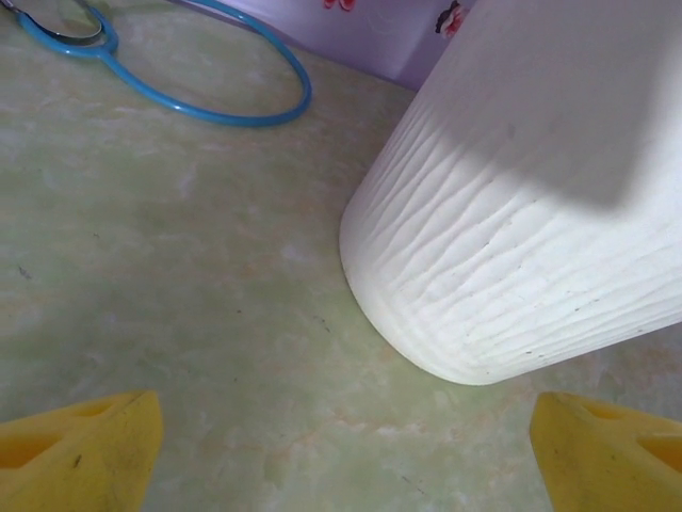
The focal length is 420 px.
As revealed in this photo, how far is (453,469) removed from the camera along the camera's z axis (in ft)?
0.96

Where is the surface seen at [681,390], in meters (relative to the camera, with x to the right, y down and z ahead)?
(0.400, 0.159, 0.487)

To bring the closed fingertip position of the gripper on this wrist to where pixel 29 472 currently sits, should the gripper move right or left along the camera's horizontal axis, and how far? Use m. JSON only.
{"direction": "left", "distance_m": 0.047}

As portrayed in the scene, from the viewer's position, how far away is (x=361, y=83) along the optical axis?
0.54 metres

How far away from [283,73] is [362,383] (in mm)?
350

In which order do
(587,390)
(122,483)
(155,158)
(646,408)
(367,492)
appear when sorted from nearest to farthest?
1. (122,483)
2. (367,492)
3. (155,158)
4. (587,390)
5. (646,408)

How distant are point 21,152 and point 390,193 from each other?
0.25m

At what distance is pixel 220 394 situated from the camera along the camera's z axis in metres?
0.25

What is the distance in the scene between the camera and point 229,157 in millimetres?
360

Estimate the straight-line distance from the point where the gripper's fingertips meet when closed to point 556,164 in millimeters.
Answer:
147

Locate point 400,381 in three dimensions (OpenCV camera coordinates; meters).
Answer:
(0.044, 0.094, 0.314)

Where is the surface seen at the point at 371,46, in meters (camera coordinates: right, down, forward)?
(0.040, -0.273, 0.543)

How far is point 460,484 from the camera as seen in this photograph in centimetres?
29.0

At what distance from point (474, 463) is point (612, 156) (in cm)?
23.6

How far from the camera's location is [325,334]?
1.008ft

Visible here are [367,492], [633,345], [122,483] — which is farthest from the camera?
[633,345]

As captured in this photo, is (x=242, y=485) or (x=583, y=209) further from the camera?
(x=242, y=485)

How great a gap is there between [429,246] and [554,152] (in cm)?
9.0

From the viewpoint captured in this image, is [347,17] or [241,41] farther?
[347,17]

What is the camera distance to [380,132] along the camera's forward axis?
1.611ft

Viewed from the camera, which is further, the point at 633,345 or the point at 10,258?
the point at 633,345

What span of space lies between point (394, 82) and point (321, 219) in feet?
1.06

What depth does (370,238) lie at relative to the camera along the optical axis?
0.30 m

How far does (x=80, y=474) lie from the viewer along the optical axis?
0.221ft

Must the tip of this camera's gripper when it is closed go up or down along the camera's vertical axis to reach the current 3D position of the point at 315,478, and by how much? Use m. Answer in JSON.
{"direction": "down", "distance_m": 0.103}

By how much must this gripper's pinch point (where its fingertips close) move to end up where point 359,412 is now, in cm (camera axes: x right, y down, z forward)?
(1.2, 7.7, 19.0)
